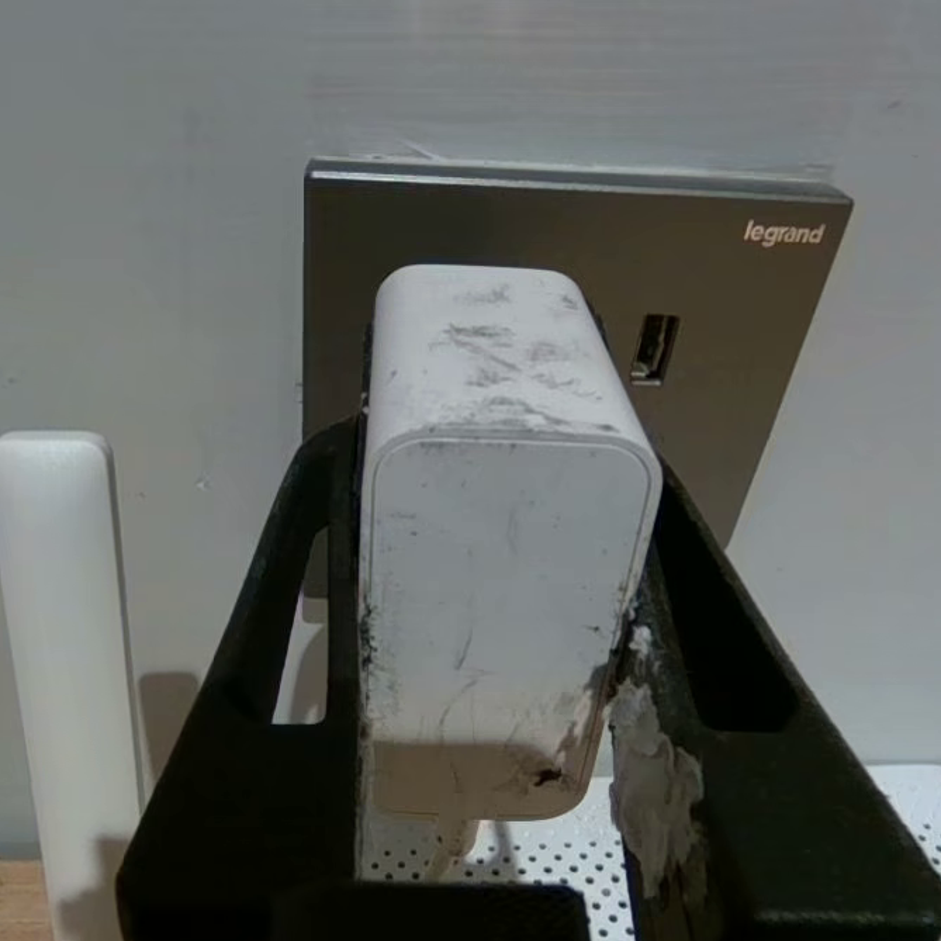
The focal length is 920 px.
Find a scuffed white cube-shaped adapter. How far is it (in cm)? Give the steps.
Pixel: (508, 535)
Endpoints: (358, 563), (641, 579)
Size in the image = sqrt((641 - 358)^2 + (579 - 563)^2) = 283 px
True size: about 2.9 cm
Distance = focal length * true size / size in the image = 920 * 2.9 / 283 = 9.4 cm
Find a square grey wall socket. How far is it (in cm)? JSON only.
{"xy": [733, 322], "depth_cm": 15.2}
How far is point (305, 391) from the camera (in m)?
0.157
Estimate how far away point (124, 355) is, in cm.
16.4
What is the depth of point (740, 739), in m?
0.077
